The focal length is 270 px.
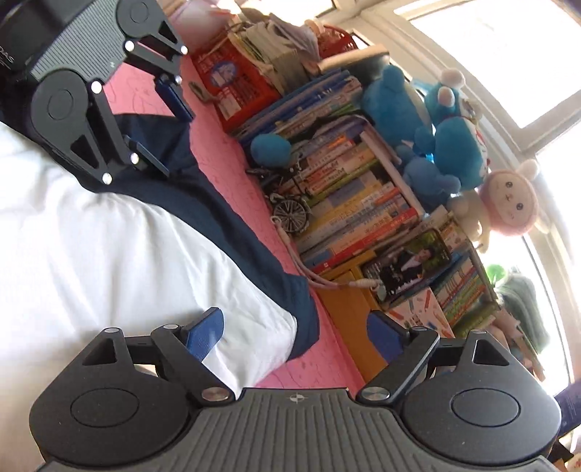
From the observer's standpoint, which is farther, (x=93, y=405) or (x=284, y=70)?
(x=284, y=70)

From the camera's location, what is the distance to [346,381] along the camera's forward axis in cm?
38.7

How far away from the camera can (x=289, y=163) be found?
0.51m

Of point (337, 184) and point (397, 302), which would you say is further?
point (337, 184)

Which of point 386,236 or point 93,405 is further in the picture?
point 386,236

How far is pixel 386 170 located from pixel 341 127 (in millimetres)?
120

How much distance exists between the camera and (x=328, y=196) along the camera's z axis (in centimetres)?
47.8

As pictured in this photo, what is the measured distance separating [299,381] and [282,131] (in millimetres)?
434

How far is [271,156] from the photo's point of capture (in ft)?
1.64

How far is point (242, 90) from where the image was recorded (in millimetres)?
477

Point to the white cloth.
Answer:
(108,254)

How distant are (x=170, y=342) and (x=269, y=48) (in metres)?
0.57

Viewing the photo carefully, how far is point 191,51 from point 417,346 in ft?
2.31

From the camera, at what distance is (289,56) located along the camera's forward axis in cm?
43.7

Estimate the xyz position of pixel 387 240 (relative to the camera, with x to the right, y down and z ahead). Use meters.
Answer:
(0.155, -0.017, 0.447)

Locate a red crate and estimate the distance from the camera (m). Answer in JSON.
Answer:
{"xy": [232, 86], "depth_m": 0.480}

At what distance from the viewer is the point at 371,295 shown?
0.43 m

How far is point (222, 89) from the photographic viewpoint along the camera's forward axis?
48.6 centimetres

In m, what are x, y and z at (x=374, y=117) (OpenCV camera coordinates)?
(0.147, -0.252, 0.459)
